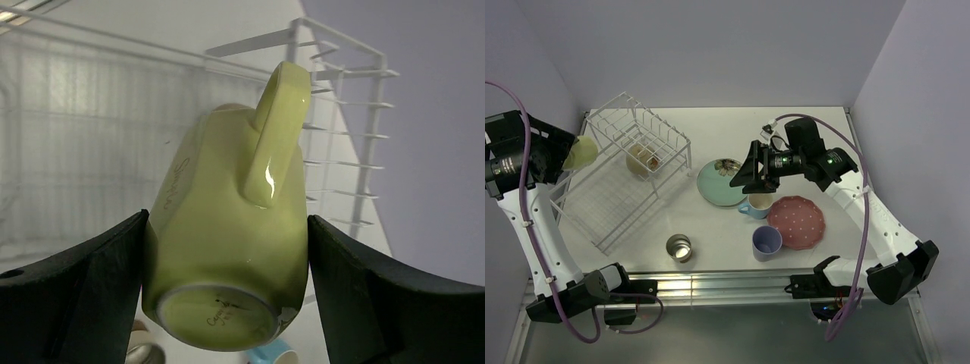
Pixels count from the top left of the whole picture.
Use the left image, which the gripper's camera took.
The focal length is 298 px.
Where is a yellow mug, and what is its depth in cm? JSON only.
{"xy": [213, 220], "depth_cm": 11.1}
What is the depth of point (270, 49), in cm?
56.3
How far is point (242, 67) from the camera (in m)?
0.534
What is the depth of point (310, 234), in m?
0.132
